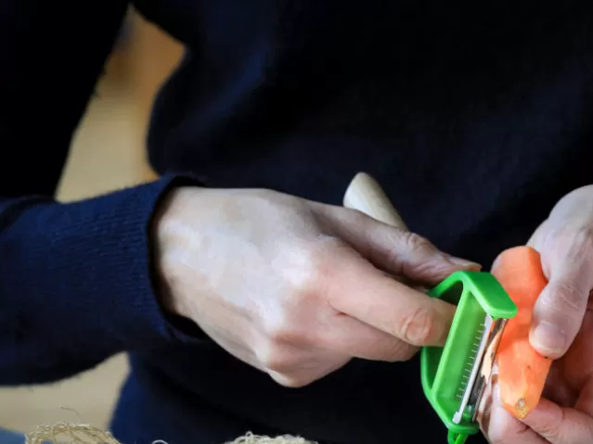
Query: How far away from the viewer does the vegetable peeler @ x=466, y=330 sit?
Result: About 739 mm.
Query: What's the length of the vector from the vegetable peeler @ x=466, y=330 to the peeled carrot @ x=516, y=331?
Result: About 29 mm.
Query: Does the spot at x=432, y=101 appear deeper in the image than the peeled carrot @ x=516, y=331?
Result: Yes.
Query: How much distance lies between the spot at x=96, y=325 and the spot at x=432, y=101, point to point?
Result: About 263 mm.
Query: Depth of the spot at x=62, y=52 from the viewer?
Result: About 958 mm.
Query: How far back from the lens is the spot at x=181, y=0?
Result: About 972 mm.
